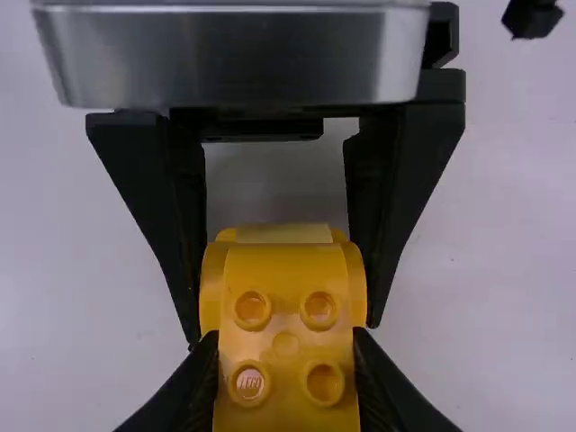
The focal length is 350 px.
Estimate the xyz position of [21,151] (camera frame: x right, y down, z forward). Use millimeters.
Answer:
(-127, -33, 166)

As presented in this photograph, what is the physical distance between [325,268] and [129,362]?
0.291 ft

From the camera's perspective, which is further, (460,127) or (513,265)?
(513,265)

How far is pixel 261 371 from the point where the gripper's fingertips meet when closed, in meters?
0.019

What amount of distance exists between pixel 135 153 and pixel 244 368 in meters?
0.057

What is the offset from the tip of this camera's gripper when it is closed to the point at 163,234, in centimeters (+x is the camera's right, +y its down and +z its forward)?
(-3.7, -3.1, 0.6)

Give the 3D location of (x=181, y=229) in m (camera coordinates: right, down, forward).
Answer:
(-0.031, 0.003, 0.101)

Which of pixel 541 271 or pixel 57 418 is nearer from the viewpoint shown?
pixel 57 418

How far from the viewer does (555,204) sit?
6.47 inches

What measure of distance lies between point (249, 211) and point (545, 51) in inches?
7.89

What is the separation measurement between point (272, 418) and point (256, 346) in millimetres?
16

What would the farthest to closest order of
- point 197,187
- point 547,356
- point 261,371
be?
point 547,356 → point 197,187 → point 261,371

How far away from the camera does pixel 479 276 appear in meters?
0.149

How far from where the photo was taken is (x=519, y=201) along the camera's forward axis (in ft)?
0.539

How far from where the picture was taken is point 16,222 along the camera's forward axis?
0.151m

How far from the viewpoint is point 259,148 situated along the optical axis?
171mm

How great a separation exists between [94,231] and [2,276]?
0.126 feet

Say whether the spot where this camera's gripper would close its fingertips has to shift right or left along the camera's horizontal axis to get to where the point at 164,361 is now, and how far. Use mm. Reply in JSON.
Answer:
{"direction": "left", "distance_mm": 47}

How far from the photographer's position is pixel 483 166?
6.76 inches

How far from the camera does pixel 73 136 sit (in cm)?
17.0

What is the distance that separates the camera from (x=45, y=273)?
0.468 ft

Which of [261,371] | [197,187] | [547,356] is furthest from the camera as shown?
[547,356]

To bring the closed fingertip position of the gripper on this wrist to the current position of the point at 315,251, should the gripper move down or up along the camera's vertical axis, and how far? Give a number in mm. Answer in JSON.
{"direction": "up", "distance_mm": 26}

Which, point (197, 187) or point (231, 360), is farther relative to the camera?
point (197, 187)

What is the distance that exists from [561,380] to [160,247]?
0.153 metres

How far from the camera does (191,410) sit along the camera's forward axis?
2.36 inches

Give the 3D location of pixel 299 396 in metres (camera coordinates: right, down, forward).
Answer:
(0.002, 0.039, 0.078)
